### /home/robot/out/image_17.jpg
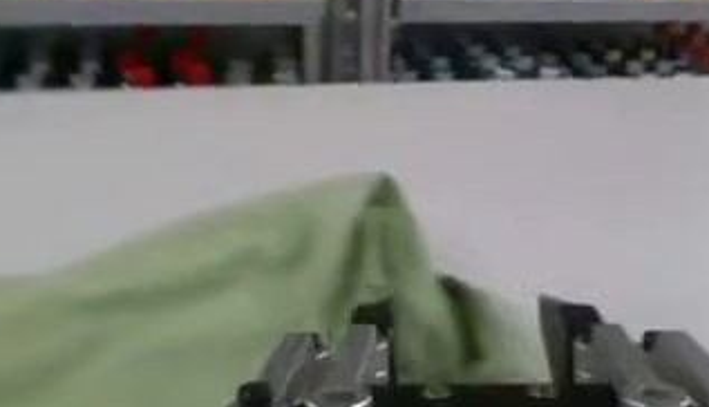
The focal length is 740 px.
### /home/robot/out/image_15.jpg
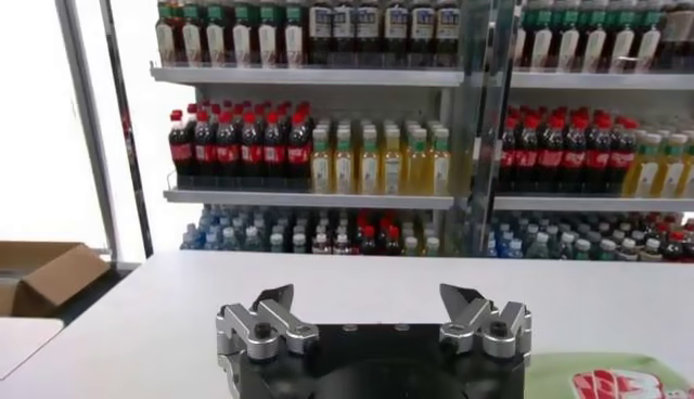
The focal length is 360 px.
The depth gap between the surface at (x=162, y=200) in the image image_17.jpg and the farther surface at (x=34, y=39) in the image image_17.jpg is 0.830 m.
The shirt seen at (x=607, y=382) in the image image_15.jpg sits 0.346 m from the camera.
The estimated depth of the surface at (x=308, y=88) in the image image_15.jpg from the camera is 1.312 m.
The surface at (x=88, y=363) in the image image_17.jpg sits 0.282 m from the camera.
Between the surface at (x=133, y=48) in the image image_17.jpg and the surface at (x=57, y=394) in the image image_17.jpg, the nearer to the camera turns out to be the surface at (x=57, y=394) in the image image_17.jpg.
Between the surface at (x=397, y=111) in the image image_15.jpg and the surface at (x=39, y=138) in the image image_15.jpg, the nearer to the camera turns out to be the surface at (x=397, y=111) in the image image_15.jpg.
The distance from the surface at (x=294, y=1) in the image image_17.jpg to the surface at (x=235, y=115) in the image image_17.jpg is 0.570 m.
